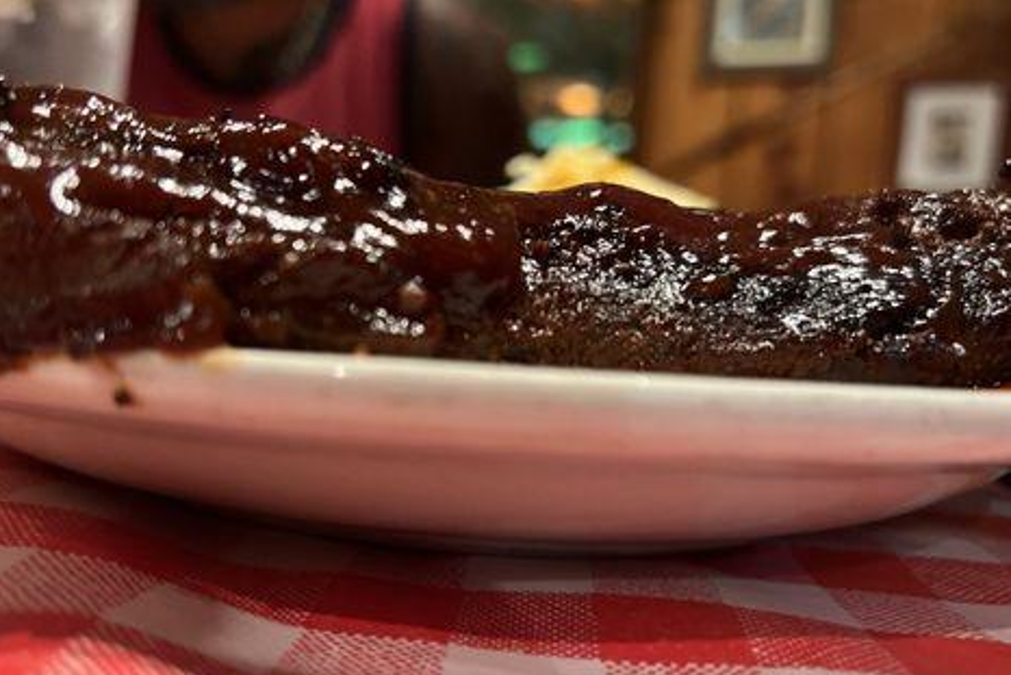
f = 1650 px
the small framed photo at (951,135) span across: 0.24 m.
